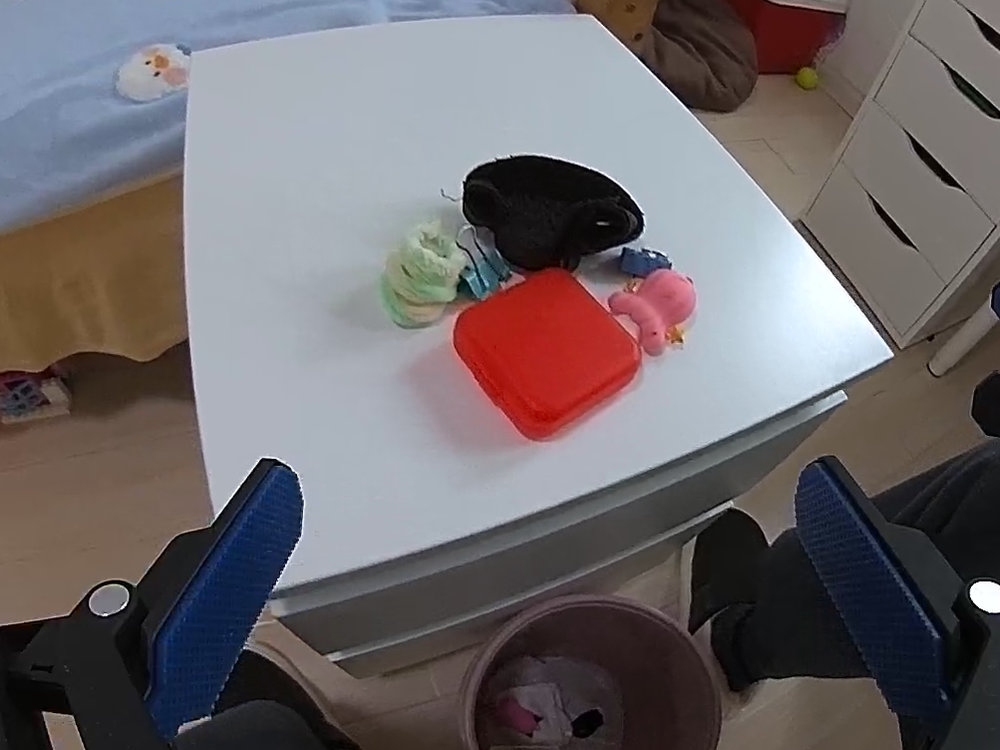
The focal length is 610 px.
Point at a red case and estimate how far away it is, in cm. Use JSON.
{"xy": [544, 350], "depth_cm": 24.7}
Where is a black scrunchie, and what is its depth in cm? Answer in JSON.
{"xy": [544, 211], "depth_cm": 28.5}
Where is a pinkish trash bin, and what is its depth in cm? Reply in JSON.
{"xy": [667, 684], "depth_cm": 47.9}
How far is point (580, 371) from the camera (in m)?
0.244
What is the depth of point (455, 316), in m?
0.274
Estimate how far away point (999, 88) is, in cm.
71.5
